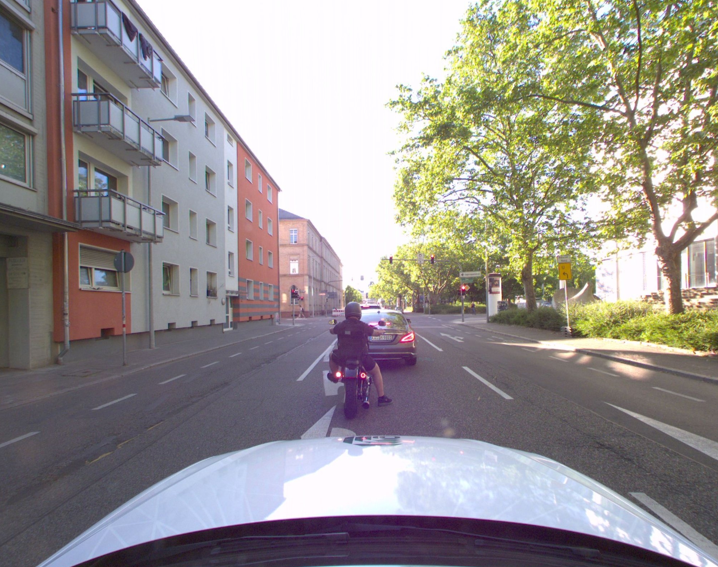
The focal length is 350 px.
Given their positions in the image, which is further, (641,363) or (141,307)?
(141,307)

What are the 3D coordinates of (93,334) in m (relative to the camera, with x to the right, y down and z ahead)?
(-8.09, 1.55, 10.77)

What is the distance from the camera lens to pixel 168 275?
15.6 metres

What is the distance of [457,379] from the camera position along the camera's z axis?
276 inches

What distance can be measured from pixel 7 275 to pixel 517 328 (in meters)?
20.8

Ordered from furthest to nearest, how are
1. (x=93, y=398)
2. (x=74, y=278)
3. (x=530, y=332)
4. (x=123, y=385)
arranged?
1. (x=530, y=332)
2. (x=74, y=278)
3. (x=123, y=385)
4. (x=93, y=398)

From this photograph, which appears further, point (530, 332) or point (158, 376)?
point (530, 332)

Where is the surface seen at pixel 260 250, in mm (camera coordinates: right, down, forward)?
(-7608, -2464, 27556)

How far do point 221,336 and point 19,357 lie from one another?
9616 mm

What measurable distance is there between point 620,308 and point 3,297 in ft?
64.2

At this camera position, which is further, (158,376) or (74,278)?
(74,278)

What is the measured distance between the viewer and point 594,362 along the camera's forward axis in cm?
898

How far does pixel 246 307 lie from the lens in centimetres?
2364

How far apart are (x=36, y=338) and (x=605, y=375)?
13776mm

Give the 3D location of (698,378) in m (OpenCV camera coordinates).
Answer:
(7.05, 1.95, 6.95)

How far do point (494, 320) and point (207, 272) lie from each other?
19446 millimetres

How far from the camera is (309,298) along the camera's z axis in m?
49.1

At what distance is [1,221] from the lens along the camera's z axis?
828 cm

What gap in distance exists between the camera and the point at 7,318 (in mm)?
9251

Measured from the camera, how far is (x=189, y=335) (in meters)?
16.6

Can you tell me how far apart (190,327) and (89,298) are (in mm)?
6442

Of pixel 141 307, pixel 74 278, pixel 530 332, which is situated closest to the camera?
pixel 74 278

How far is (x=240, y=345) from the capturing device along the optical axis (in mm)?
14831
